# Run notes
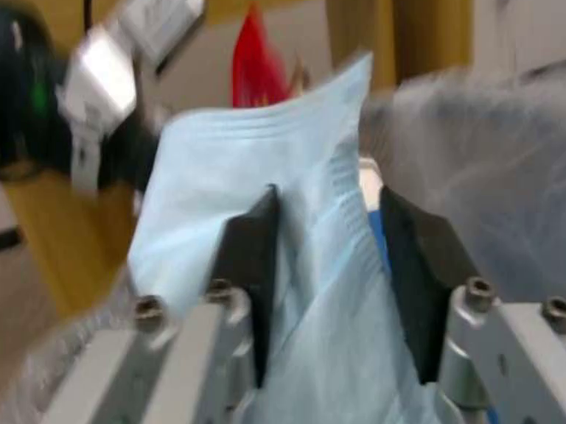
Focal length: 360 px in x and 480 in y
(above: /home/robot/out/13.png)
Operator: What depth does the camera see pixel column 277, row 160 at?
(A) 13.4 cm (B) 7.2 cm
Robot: A
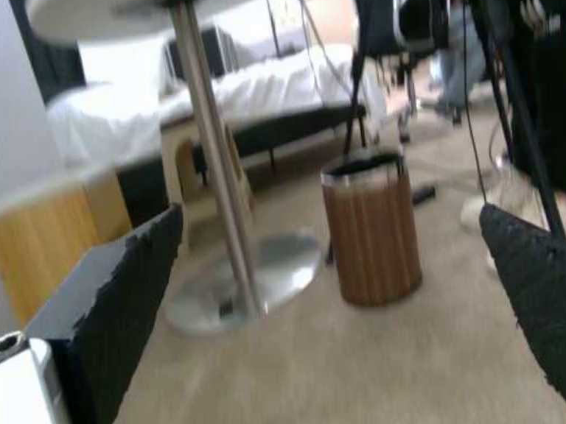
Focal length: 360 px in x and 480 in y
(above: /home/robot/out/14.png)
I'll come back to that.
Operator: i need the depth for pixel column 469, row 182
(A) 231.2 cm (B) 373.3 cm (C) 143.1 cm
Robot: C
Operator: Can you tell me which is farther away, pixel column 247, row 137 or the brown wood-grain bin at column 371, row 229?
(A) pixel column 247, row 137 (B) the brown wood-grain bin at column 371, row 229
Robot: A
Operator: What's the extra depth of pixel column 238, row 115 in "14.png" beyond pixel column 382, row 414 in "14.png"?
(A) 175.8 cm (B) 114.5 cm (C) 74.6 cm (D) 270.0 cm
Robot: A
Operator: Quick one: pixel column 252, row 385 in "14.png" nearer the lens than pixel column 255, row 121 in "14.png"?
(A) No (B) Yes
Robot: B
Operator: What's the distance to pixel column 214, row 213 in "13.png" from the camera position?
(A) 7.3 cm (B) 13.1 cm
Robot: B
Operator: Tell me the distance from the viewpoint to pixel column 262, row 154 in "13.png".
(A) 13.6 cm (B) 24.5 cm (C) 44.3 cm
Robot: A
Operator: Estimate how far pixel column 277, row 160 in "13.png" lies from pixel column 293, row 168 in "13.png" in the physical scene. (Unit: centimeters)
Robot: 0.7 cm.
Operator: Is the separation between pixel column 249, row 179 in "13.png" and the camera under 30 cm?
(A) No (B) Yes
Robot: B
